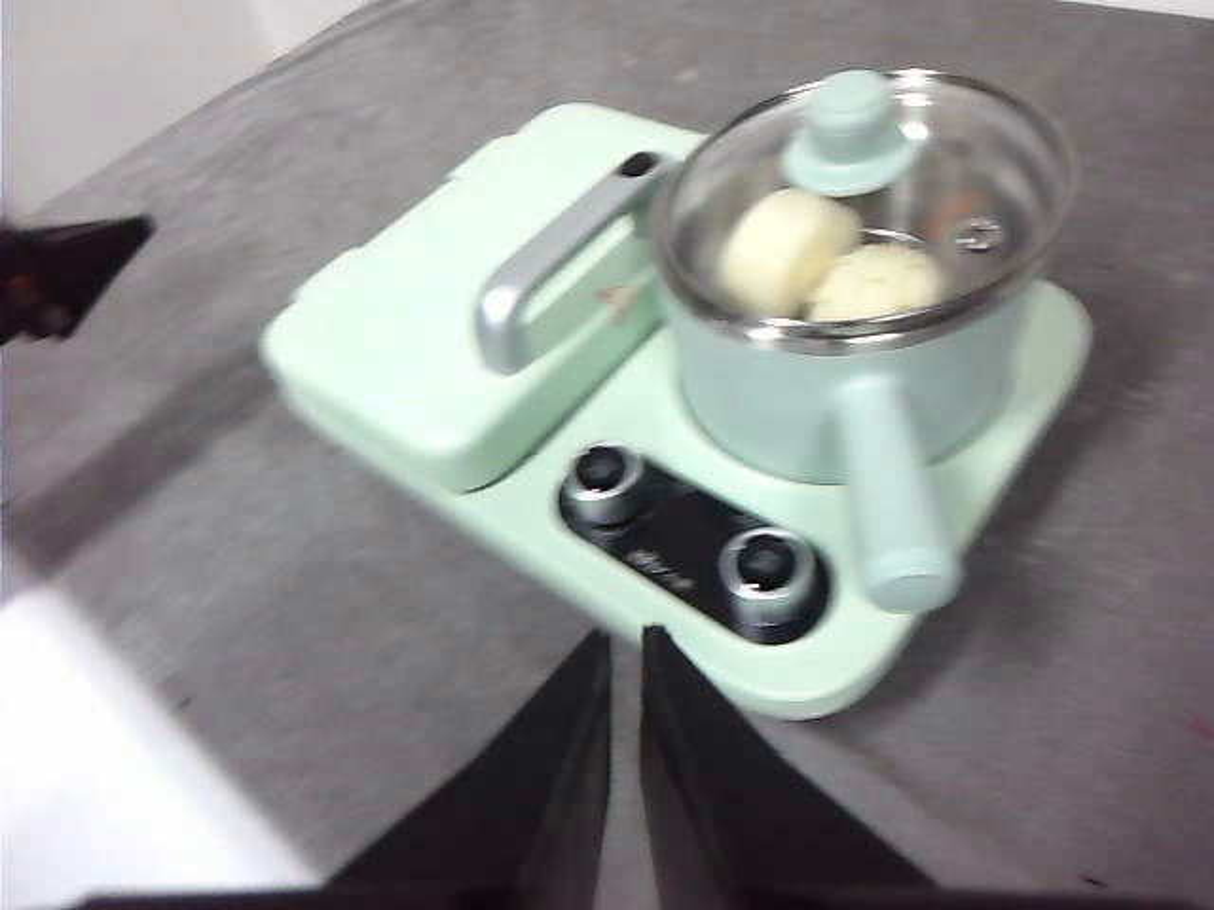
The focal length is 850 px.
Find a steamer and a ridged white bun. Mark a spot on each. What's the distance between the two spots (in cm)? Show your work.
Steamer: at (835, 389), depth ~ 31.4 cm
Ridged white bun: at (877, 285), depth ~ 34.0 cm
Difference across the image ~ 4.9 cm
Depth difference = 34.0 - 31.4 = 2.6 cm
Total distance = sqrt(difference across the image**2 + depth difference**2) = sqrt(4.9**2 + 2.6**2) = 5.5 cm
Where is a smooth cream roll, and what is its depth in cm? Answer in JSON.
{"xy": [782, 253], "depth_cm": 35.7}
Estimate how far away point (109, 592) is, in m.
0.47
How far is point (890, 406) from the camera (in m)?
0.31
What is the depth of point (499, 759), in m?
0.09
